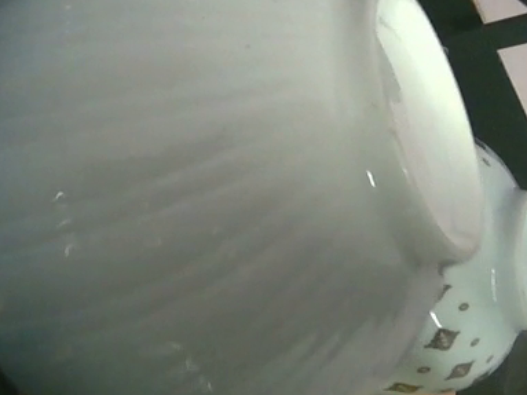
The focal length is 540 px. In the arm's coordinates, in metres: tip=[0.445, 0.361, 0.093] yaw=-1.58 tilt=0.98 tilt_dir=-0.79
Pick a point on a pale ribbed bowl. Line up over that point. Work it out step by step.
Pale ribbed bowl: pixel (178, 187)
Going straight down, the gripper lands at: (261, 375)
Offset right in the image ≈ -0.029 m
Offset up in the image ≈ 0.029 m
Image right, in the arm's axes = (cos(yaw), sin(yaw)) = (cos(-1.58), sin(-1.58)) = (-0.009, -1.000)
Image up, in the arm's axes = (-sin(yaw), cos(yaw)) = (1.000, -0.009)
Move = offset right × image right + offset up × image up = -0.029 × (-0.009, -1.000) + 0.029 × (1.000, -0.009) = (0.029, 0.029) m
New position = tip + move = (0.445, 0.361) + (0.029, 0.029) = (0.474, 0.390) m
Length of the move = √(0.029² + 0.029²) = 0.041 m
Lined up before the move (within 0.02 m)? 0.041 ≥ 0.02, so no
